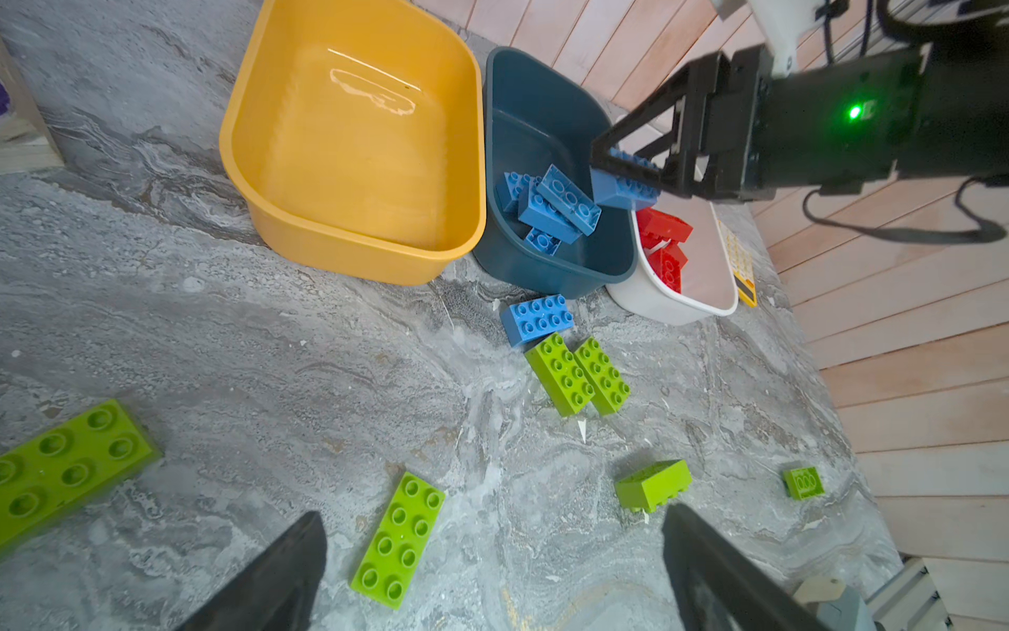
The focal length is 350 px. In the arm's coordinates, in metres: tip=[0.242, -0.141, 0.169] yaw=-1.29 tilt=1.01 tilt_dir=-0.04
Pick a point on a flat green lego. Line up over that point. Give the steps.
Flat green lego: pixel (398, 540)
Where the gripper would land: (380, 523)
Gap right in the picture: about 0.012 m
Gap up in the picture: about -0.009 m
Picture right, in the arm's axes = (cos(yaw), sin(yaw)) = (cos(-1.29), sin(-1.29)) = (0.277, -0.961)
Picture up, in the arm's axes = (-sin(yaw), cos(yaw)) = (0.961, 0.277)
Move = gap right * picture right + gap up * picture up = 0.012 * (0.277, -0.961) + (-0.009) * (0.961, 0.277) = (-0.005, -0.014) m
New position = tip + move = (0.242, -0.141) + (-0.005, -0.014) = (0.237, -0.155) m
Length of the move = sqrt((-0.005)^2 + (-0.014)^2) = 0.015 m
Lined up before moving (within 0.02 m)? 0.015 < 0.02, so yes
